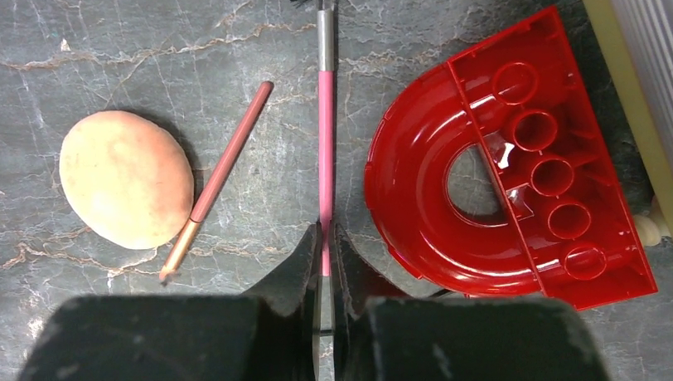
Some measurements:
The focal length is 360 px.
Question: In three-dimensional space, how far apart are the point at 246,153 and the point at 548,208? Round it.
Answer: 11 centimeters

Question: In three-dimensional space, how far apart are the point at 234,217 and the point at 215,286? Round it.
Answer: 4 centimeters

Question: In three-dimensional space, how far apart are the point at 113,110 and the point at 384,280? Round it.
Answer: 13 centimeters

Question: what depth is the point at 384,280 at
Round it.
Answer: 9 centimeters

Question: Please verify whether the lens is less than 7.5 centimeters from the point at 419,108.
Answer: no

